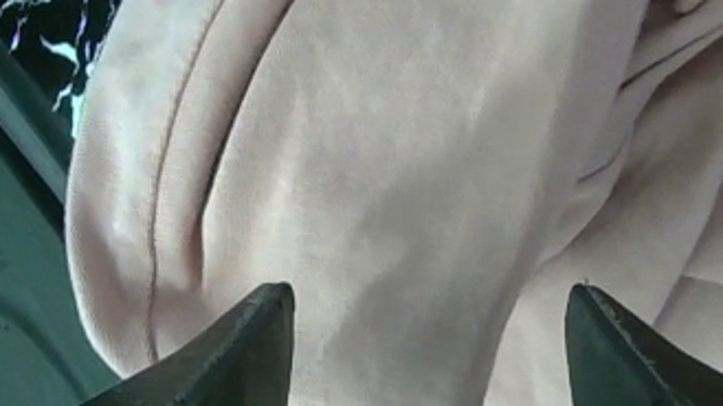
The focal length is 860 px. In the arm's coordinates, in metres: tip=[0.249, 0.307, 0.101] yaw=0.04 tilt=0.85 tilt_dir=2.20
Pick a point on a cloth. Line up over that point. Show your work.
Cloth: pixel (464, 3)
Where the gripper would land: (458, 285)
Offset right in the picture ≈ -0.006 m
Offset up in the picture ≈ 0.051 m
Picture right, in the arm's axes = (cos(yaw), sin(yaw)) = (cos(0.04), sin(0.04)) = (0.999, 0.040)
Picture up, in the arm's axes = (-sin(yaw), cos(yaw)) = (-0.040, 0.999)
Move = offset right × picture right + offset up × picture up = -0.006 × (0.999, 0.040) + 0.051 × (-0.040, 0.999) = (-0.008, 0.051) m
Goal = tip + move = (0.249, 0.307) + (-0.008, 0.051) = (0.241, 0.358) m
Length of the move = √((-0.008)² + 0.051²) = 0.052 m
Already lined up (within 0.02 m)? 0.052 ≥ 0.02, so no
